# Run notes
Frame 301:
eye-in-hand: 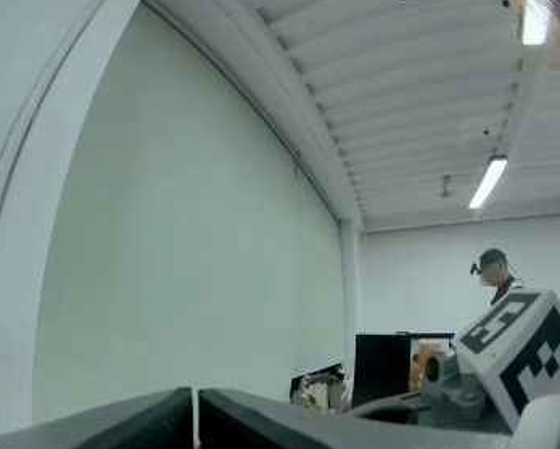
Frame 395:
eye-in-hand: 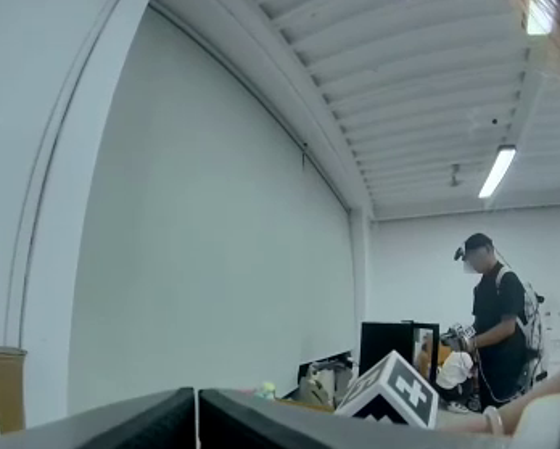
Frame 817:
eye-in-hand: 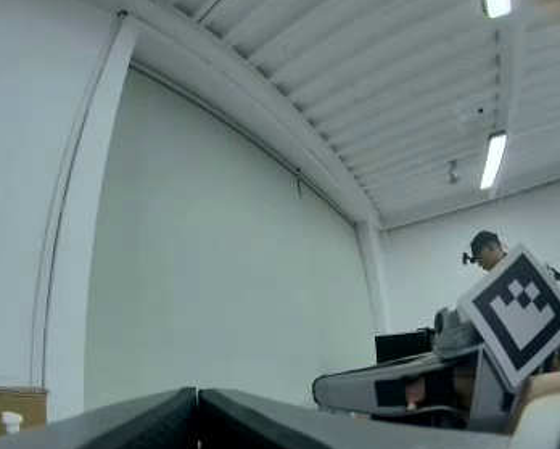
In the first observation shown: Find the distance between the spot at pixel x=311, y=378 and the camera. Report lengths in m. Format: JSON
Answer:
{"result_m": 1.79}
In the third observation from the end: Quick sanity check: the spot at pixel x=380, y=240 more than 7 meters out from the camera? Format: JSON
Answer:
{"result": false}
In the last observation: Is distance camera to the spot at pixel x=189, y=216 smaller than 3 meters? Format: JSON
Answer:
{"result": true}
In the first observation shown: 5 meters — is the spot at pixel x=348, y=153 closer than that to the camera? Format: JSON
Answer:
{"result": true}
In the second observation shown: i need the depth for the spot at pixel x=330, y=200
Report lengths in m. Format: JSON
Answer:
{"result_m": 3.18}
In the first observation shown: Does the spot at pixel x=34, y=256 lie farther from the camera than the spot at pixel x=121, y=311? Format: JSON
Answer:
{"result": false}
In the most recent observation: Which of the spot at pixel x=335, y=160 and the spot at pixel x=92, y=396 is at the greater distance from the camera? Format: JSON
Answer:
{"result": "spot at pixel x=335, y=160"}
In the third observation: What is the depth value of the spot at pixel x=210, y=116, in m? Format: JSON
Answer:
{"result_m": 1.65}
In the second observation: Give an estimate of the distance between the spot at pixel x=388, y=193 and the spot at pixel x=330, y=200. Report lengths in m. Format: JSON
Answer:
{"result_m": 1.75}
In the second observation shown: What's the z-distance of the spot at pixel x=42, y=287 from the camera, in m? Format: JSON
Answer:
{"result_m": 0.29}
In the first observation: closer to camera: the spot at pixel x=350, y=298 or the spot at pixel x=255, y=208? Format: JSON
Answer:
{"result": "spot at pixel x=255, y=208"}
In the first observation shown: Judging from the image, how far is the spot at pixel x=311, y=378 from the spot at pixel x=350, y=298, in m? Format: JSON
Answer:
{"result_m": 1.95}
